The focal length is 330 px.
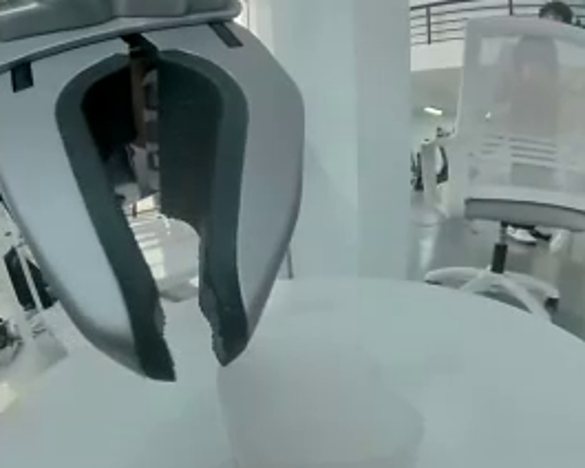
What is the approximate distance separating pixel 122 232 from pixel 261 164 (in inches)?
1.49

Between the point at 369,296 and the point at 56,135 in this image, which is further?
the point at 369,296

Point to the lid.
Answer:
(318, 371)

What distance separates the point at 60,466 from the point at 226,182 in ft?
0.724

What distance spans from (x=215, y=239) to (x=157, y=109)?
7.2cm

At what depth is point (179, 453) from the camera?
0.553 ft

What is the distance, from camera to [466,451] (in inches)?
5.74

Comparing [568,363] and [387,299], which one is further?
[387,299]

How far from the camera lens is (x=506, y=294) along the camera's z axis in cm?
100.1

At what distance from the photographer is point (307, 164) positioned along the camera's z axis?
77.9 centimetres

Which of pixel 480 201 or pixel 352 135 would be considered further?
pixel 480 201

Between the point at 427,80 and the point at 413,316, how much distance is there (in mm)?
5642

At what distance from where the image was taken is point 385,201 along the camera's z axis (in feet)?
2.582

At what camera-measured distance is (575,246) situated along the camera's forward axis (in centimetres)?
185.2

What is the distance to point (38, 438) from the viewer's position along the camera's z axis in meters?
0.186

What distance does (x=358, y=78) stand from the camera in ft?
2.189

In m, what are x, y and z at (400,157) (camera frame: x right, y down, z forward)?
(0.255, -0.192, 0.816)

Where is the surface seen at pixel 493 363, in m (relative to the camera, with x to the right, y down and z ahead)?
(0.156, 0.091, 0.217)
